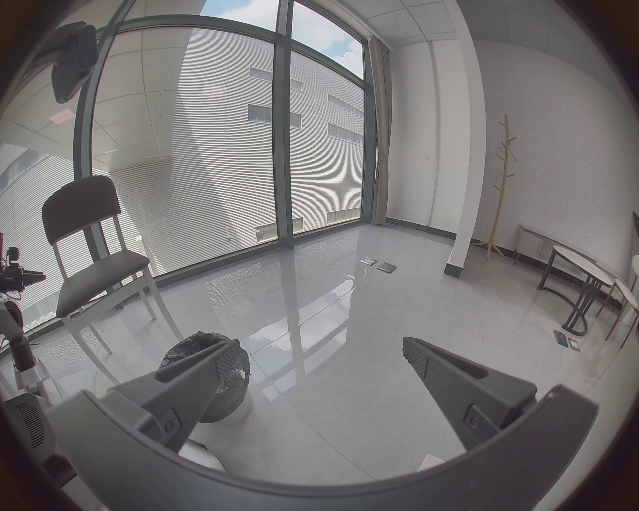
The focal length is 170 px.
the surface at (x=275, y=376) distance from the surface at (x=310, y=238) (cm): 149.9
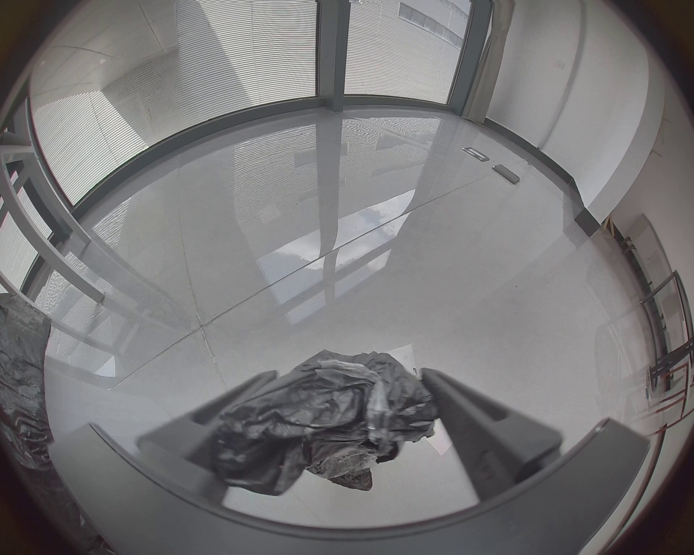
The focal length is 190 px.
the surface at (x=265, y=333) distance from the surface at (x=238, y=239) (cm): 18.4
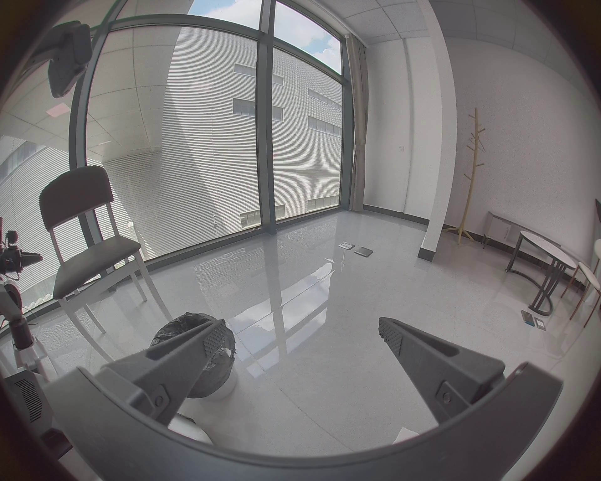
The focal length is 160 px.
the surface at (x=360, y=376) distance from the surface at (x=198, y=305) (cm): 84.1
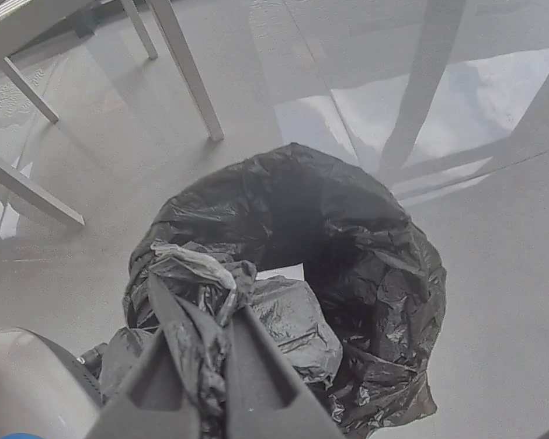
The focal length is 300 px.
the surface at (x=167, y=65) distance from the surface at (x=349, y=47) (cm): 46.3
